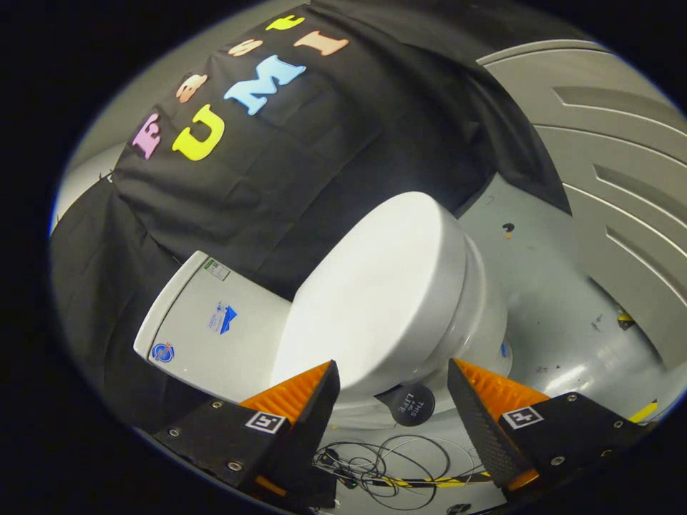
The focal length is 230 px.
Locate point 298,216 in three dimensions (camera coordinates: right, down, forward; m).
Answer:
(-0.232, -0.234, 1.136)

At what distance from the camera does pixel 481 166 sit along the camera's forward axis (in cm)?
100.0

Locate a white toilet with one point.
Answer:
[474,322]

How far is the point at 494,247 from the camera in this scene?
747 mm

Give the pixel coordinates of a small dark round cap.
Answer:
(411, 405)

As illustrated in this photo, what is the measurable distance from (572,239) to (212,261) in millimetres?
1128

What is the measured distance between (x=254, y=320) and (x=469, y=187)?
1206mm

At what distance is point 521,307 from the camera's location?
1.686 ft

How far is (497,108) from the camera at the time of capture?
0.572 metres

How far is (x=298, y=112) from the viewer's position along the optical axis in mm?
887

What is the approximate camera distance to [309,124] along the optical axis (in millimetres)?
921

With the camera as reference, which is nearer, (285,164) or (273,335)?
(273,335)

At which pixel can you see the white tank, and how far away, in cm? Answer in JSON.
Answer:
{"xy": [210, 322], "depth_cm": 43.9}

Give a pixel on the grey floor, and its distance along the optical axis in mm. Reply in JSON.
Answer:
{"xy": [552, 307], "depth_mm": 425}

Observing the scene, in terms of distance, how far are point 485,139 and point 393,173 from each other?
0.558 meters

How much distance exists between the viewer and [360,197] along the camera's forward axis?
1.092 meters

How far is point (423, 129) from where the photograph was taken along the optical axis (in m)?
0.918

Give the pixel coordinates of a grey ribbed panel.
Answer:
(639, 214)

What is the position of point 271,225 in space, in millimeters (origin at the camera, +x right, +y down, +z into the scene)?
(-381, -186, 1154)

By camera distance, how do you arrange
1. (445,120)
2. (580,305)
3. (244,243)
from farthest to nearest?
(244,243)
(445,120)
(580,305)

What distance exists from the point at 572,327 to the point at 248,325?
0.814 metres

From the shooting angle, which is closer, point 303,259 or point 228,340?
point 228,340
